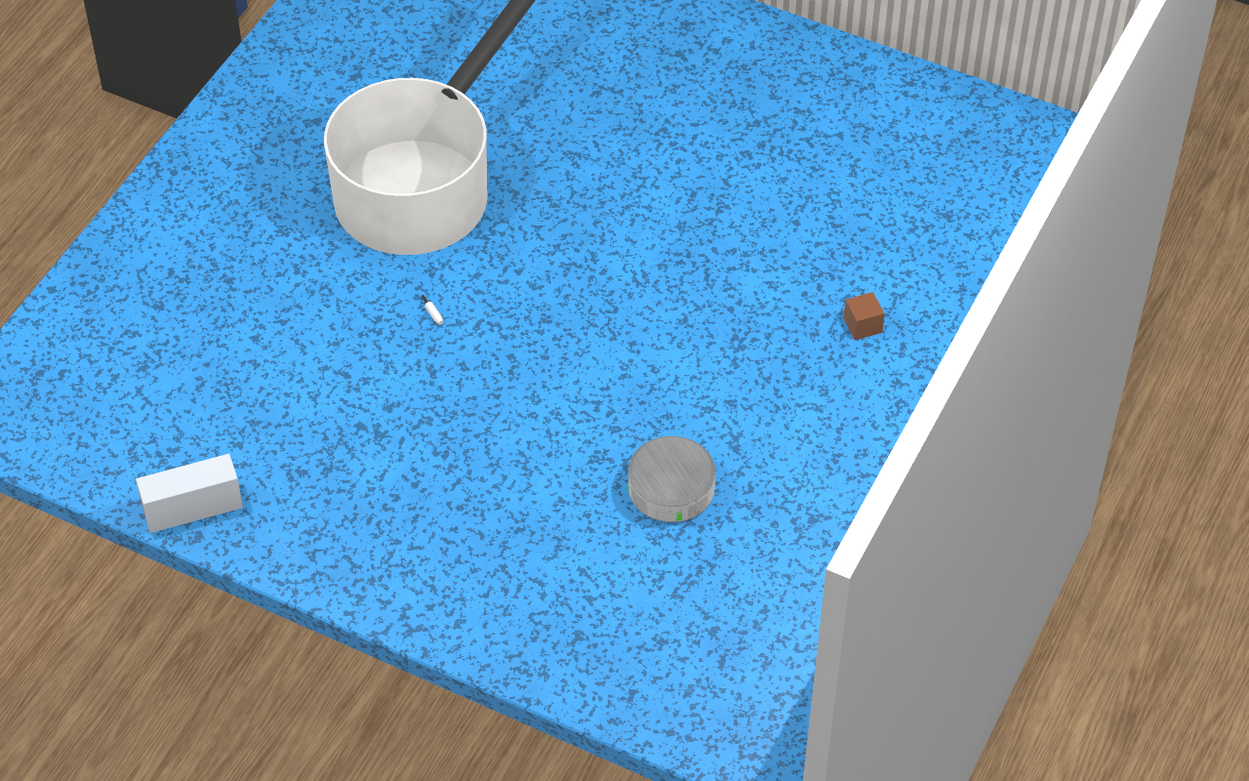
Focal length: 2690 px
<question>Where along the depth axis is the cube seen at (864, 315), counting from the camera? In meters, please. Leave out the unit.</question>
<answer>2.75</answer>
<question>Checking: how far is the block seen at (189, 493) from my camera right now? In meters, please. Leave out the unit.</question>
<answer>2.59</answer>
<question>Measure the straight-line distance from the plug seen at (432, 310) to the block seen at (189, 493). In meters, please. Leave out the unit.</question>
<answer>0.34</answer>
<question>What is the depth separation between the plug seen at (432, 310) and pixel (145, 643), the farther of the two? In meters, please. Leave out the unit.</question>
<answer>0.64</answer>
